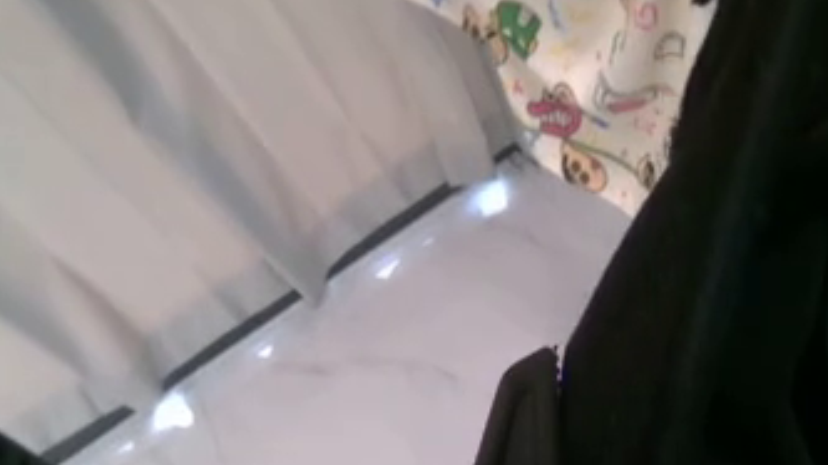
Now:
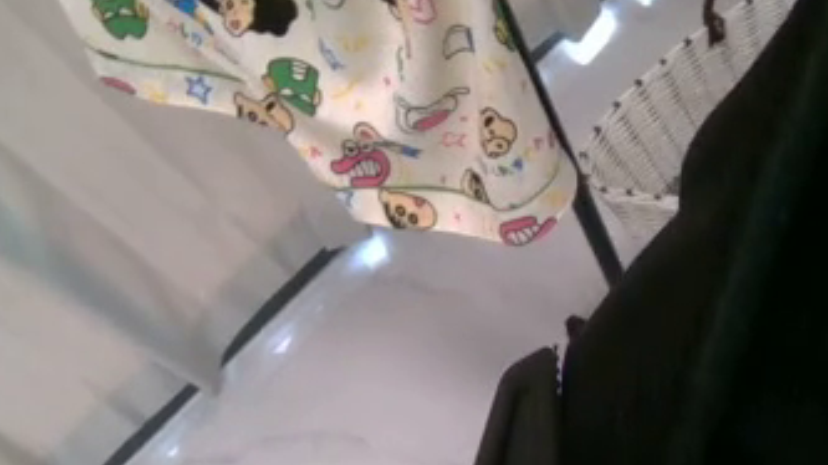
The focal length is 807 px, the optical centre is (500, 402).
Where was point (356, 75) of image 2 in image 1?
[573, 40]
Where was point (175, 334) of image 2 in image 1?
[290, 240]
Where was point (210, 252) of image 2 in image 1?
[337, 167]
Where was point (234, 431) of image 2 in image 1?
[329, 344]
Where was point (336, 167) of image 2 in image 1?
[532, 109]
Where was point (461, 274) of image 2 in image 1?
[575, 234]
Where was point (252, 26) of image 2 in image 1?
out of view
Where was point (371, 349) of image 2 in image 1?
[475, 290]
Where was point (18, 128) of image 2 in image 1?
[189, 15]
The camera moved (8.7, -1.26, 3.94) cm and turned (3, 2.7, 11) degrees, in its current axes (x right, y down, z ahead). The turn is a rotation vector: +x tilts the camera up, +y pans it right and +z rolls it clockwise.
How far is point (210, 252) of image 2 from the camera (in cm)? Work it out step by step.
Match in image 1: (337, 167)
Lens distortion: small
With the camera's turn undone = (337, 167) rotated by (-3, -2.7, -11) degrees = (262, 248)
Parallax in x = 262 − 210 = 52 px
Pixels from centre = 262 − 500 = -238 px
Depth = (focal length × move right − pixels from centre × move ahead) ÷ parallax = (807 × 8.7 − (-238) × 3.94) ÷ 52 = (7020.9 − (-937.72)) ÷ 52 = 7958.62 ÷ 52 = 153.1 cm
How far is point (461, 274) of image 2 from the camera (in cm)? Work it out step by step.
Match in image 1: (575, 234)
Lens distortion: small
With the camera's turn undone = (575, 234) rotated by (-3, -2.7, -11) degrees = (507, 270)
Parallax in x = 507 − 461 = 46 px
Pixels from centre = 507 − 500 = 7 px
Depth = (focal length × move right − pixels from centre × move ahead) ÷ parallax = (807 × 8.7 − 7 × 3.94) ÷ 46 = (7020.9 − 27.58) ÷ 46 = 6993.32 ÷ 46 = 152.0 cm
